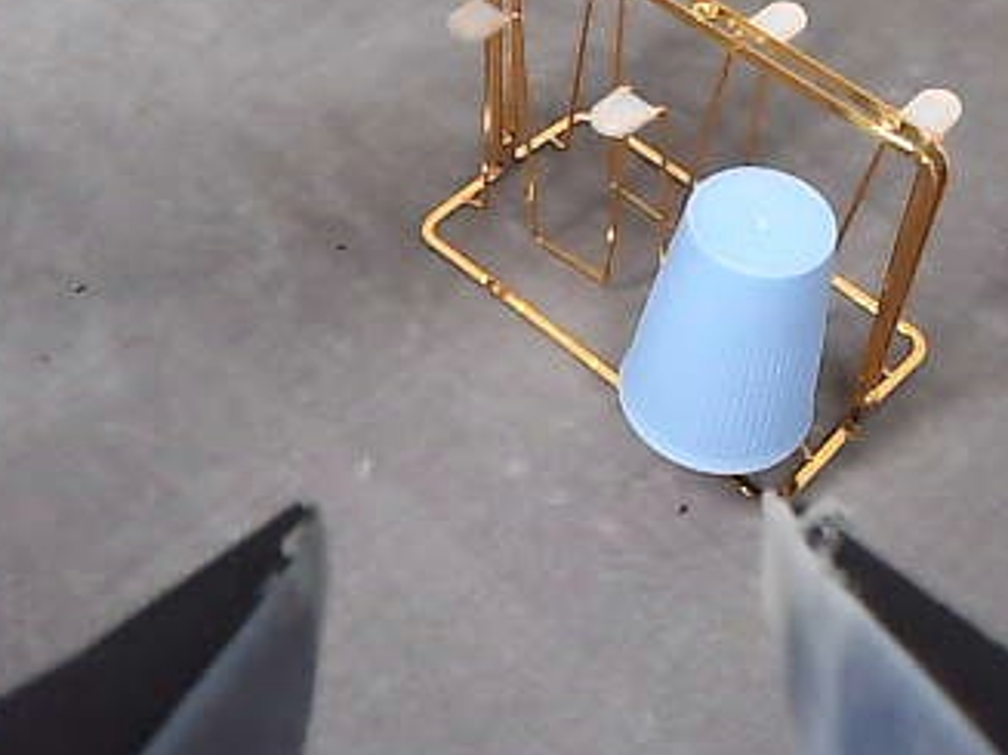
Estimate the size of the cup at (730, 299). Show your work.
True size: about 12.4 cm
Opposite edges: (706, 469), (749, 167)
Apparent size = sqrt((749 - 706)^2 + (469 - 167)^2) = 305 px
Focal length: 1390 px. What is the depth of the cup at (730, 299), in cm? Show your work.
Distance = focal length * true size / apparent size = 1390 * 12.4 / 305 = 56.5 cm
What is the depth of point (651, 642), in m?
0.55
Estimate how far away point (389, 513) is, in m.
0.58
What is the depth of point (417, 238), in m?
0.68
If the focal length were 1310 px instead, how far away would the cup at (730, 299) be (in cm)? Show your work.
Distance = focal length * true size / apparent size = 1310 * 12.4 / 305 = 53.3 cm
